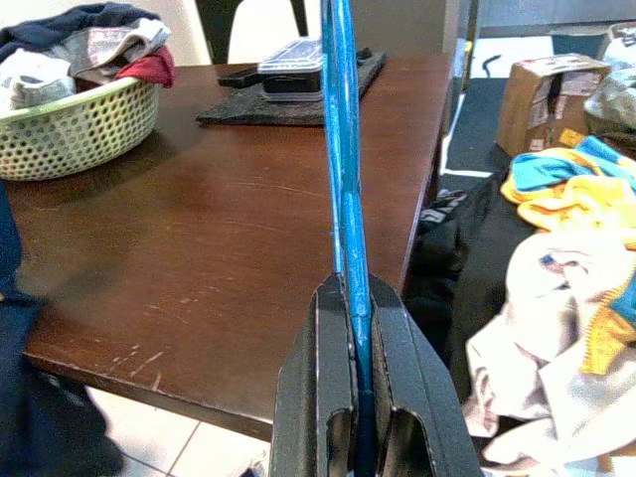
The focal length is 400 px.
### Estimate depth: the spot at column 197, row 453. A rough figure will do.
89 cm

### Estimate, in the real 3D scene, the distance from the spot at column 523, row 258 to the spot at column 71, row 58. A rough figure will do.
51 cm

### What distance is there between the spot at column 604, row 397 and the spot at column 230, row 324? A rough figure will do.
30 cm

### Camera-to-spot at column 64, row 37 range? A rough figure will do.
45 cm

### Between the spot at column 230, row 324 and the spot at column 548, row 457, what's closest to the camera?
the spot at column 230, row 324

### So how far away from us is the spot at column 523, row 258 in this picture? A rough figure will do.
37 cm

### Tell me which of the spot at column 604, row 397 and the spot at column 71, row 58 sits nearer to the lens.
the spot at column 604, row 397

